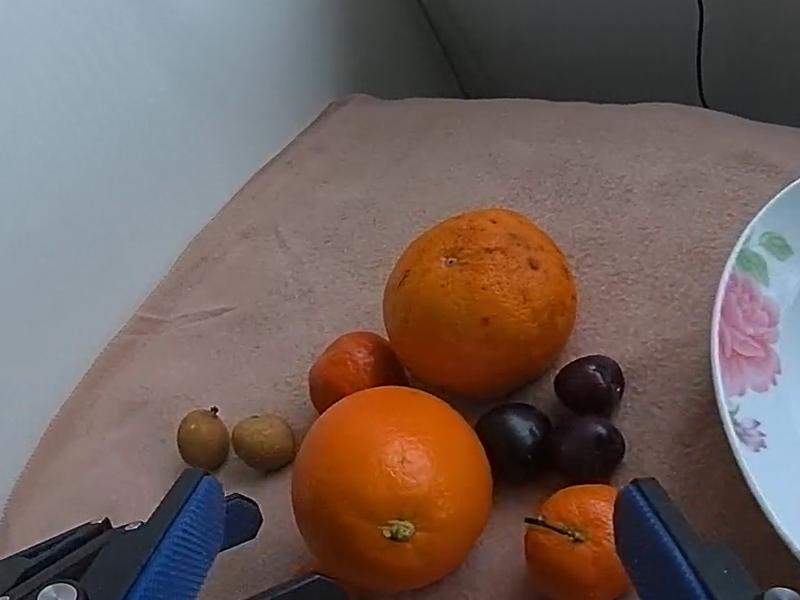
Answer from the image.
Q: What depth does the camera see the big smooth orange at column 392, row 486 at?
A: It's 15.2 centimeters away.
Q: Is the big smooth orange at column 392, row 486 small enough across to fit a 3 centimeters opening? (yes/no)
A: No
